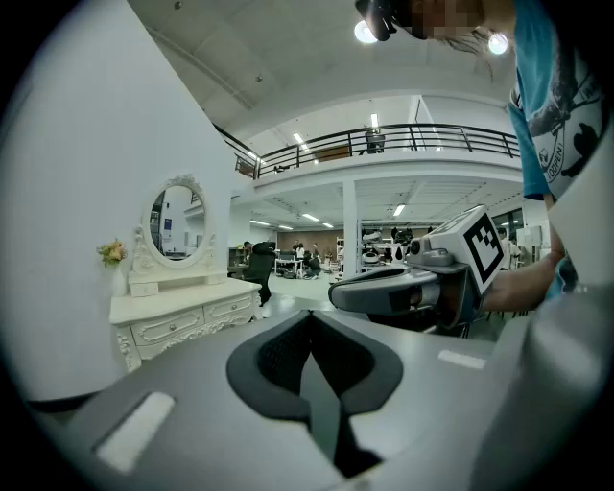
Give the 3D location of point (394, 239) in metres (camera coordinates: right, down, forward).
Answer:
(1.680, -0.056, 2.592)

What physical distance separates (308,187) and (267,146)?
7.431 feet

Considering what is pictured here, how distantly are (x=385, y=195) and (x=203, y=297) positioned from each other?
14.174ft

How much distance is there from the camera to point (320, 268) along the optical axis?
6.114 m

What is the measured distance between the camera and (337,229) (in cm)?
612.3

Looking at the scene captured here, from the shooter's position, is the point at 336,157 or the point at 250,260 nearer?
the point at 250,260

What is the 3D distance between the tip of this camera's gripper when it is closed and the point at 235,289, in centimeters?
104.2

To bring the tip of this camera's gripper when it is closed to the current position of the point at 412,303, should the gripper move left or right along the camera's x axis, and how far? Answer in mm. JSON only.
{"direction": "right", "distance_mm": 97}

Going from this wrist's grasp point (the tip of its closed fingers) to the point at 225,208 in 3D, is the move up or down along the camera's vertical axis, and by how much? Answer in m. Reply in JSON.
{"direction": "up", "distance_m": 0.372}

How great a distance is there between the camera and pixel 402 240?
2377 mm

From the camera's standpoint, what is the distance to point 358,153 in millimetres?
2727

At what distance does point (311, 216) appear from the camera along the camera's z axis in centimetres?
531.2

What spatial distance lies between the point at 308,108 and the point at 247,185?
2.440m

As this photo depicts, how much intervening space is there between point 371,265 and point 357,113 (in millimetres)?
3818

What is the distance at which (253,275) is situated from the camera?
187.9 centimetres

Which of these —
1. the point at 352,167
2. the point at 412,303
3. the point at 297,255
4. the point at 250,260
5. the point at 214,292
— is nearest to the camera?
the point at 412,303

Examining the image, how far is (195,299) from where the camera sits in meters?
0.670

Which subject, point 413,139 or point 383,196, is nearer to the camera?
point 413,139

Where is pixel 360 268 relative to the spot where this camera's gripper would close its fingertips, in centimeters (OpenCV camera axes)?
(95.3, 45.3, 249.3)

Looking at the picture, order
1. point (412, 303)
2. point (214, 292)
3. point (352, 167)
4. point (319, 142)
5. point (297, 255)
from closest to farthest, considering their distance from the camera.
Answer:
point (412, 303) → point (214, 292) → point (352, 167) → point (319, 142) → point (297, 255)

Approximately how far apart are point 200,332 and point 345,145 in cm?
367.1

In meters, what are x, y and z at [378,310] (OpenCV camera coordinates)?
(0.070, 0.069, 0.129)

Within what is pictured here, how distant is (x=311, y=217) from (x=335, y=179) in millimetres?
2671

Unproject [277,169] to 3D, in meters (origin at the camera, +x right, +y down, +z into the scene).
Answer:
(-0.814, -1.904, 3.489)

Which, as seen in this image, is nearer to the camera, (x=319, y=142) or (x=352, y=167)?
(x=352, y=167)

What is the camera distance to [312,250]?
6.321m

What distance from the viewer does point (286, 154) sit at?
3369 mm
